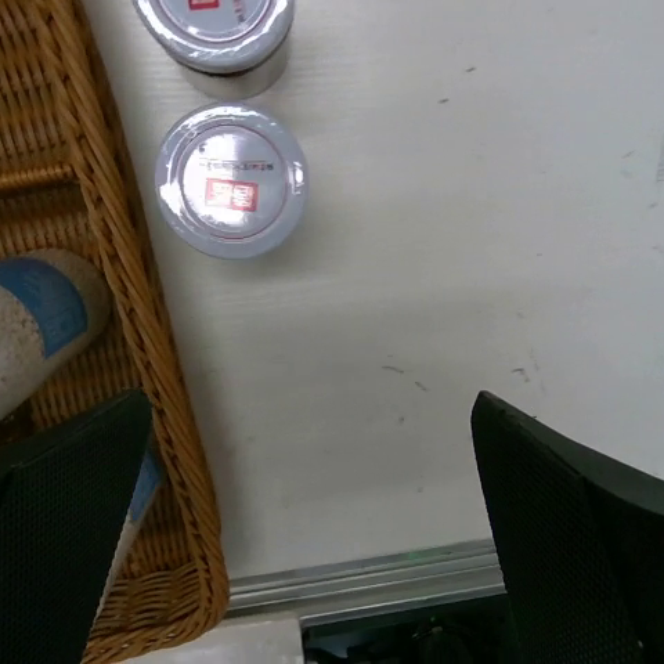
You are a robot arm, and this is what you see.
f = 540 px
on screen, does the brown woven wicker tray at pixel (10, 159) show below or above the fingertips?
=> Above.
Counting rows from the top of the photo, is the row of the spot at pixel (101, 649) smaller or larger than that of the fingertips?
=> Larger.
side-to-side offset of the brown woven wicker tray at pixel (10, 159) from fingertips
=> Left 16.4 cm.
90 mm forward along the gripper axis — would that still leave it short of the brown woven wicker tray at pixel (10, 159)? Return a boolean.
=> True
